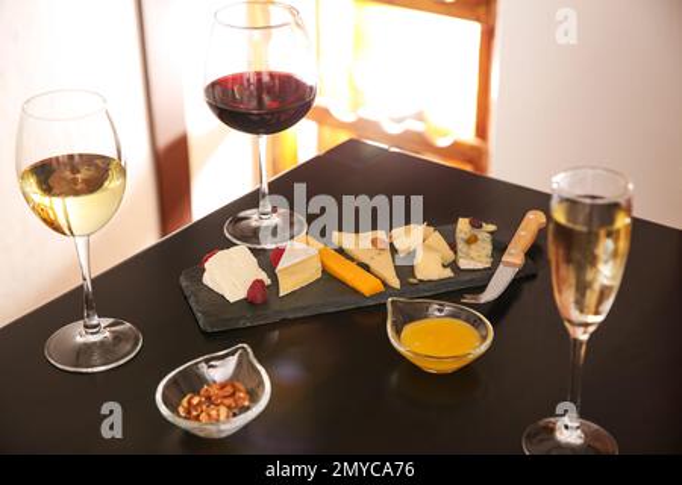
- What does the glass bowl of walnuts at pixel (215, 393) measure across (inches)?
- 3.3 in
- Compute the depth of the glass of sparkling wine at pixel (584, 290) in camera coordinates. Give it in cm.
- 106.8 cm
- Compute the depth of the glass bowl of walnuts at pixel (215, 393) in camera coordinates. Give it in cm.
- 116.6 cm
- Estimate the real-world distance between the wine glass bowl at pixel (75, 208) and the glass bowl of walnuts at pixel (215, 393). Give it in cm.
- 17.9 cm
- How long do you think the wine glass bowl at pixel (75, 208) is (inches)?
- 8.5 in
